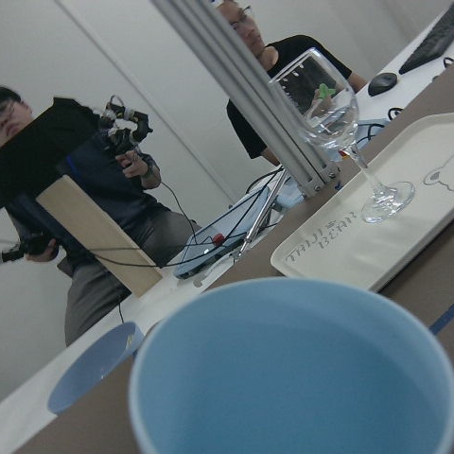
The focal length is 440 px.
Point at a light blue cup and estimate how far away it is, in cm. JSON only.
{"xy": [123, 340], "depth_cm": 83.3}
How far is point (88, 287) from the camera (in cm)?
147.3
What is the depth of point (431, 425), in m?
0.140
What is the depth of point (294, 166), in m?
0.693
